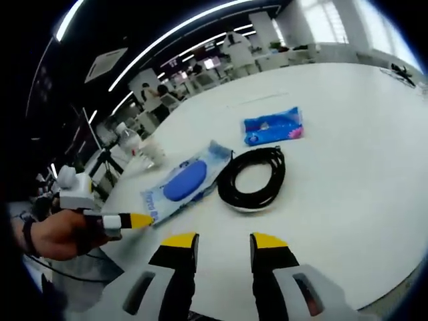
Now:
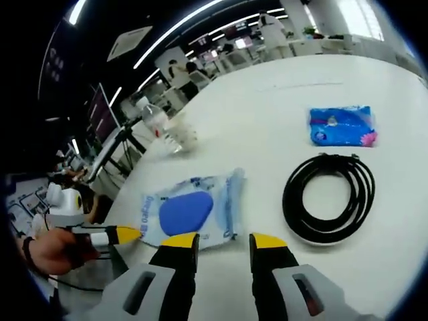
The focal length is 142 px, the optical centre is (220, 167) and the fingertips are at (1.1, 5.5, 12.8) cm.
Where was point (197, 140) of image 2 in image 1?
[165, 156]
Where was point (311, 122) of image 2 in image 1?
[246, 129]
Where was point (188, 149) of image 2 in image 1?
[158, 164]
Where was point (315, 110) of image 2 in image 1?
[249, 120]
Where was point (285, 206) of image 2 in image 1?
[220, 189]
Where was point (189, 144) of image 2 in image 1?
[158, 159]
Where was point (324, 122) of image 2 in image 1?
[257, 127]
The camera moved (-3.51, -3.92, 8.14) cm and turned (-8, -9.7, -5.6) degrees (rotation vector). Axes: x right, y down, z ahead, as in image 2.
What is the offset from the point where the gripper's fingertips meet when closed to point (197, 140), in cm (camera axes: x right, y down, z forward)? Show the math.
Same point in image 1: (165, 156)
Lens distortion: small
Without the rotation = (165, 156) rotated by (8, 9.7, 5.6) degrees = (192, 133)
Parallax in y = 133 − 140 = -7 px, too small to triangulate
Depth ≈ 33.5 cm
Right of the camera = (x − centre x) × depth ÷ focal length = (197 − 220) × 33.5 ÷ 142 = -5.4 cm
Down from the camera = (y − centre y) × depth ÷ focal length = (140 − 167) × 33.5 ÷ 142 = -6.4 cm
From the fingertips = (right, down, depth) − fingertips = (-5.4, -6.4, 33.5) − (1.1, 5.5, 12.8) = (-6.5, -11.9, 20.7) cm
Between the fingers? no
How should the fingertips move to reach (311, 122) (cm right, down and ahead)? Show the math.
Same point in image 1: (246, 129)
Lens distortion: too large to triangulate
Depth ≈ 19.1 cm
Right of the camera ≈ 15.3 cm
Down from the camera ≈ -7.5 cm
From the fingertips = (right, down, depth) − fingertips = (15.3, -7.5, 19.1) − (1.1, 5.5, 12.8) = (14.2, -13.0, 6.3) cm
Between the fingers? no
